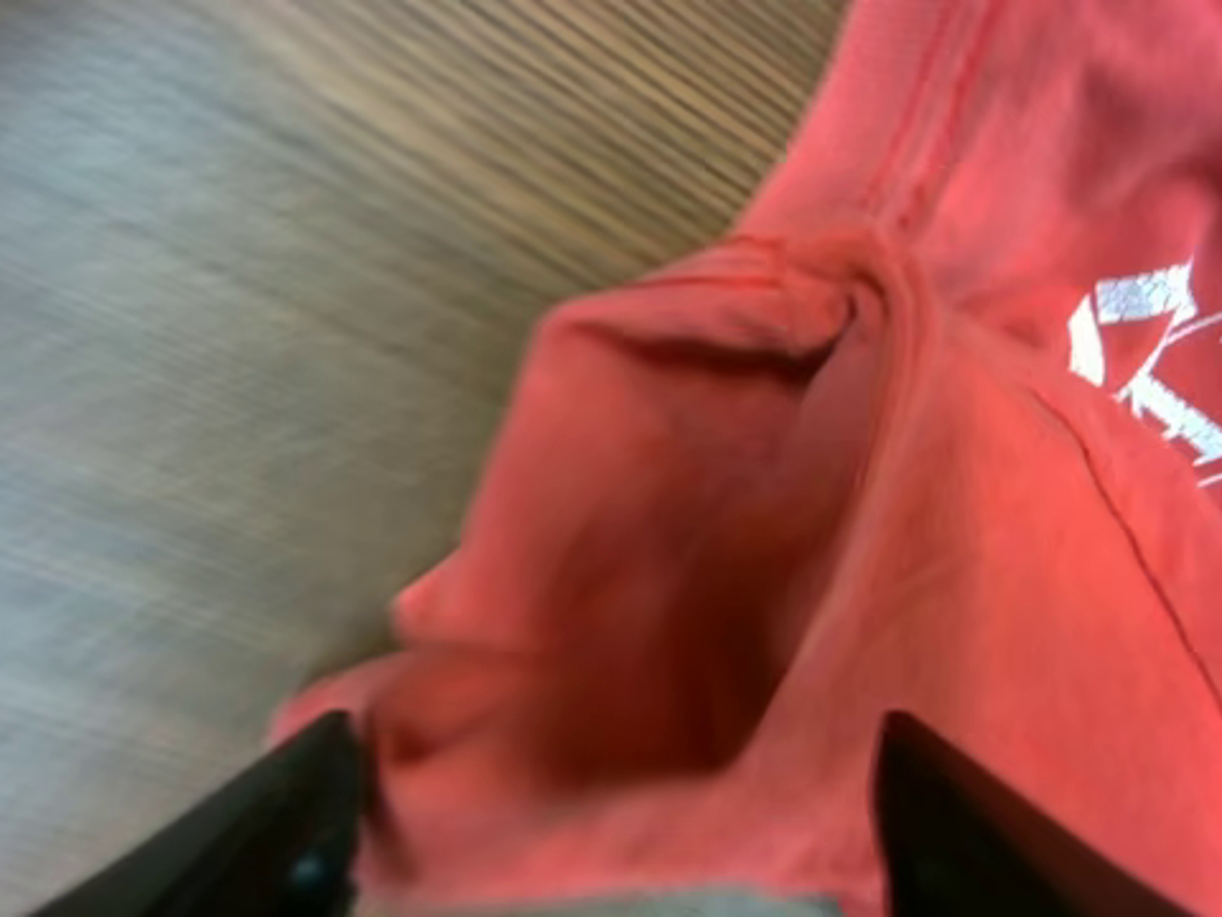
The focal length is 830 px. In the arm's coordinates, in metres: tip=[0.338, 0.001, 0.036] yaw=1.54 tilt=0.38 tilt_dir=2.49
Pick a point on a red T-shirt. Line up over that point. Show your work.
Red T-shirt: at (961, 462)
Going straight down, the gripper lands at: (561, 630)
Offset right in the picture ~ 0.063 m
Offset up in the picture ~ 0.029 m
Picture right, in the arm's axes = (cos(yaw), sin(yaw)) = (cos(1.54), sin(1.54)) = (0.031, 1.000)
Picture up, in the arm's axes = (-sin(yaw), cos(yaw)) = (-1.000, 0.031)
Move = offset right * picture right + offset up * picture up = 0.063 * (0.031, 1.000) + 0.029 * (-1.000, 0.031) = (-0.027, 0.064) m
New position = tip + move = (0.338, 0.001) + (-0.027, 0.064) = (0.311, 0.065) m
Distance to move = sqrt((-0.027)**2 + 0.064**2) = 0.069 m
Lined up before the move (within 0.02 m)? 0.069 >= 0.02, so no
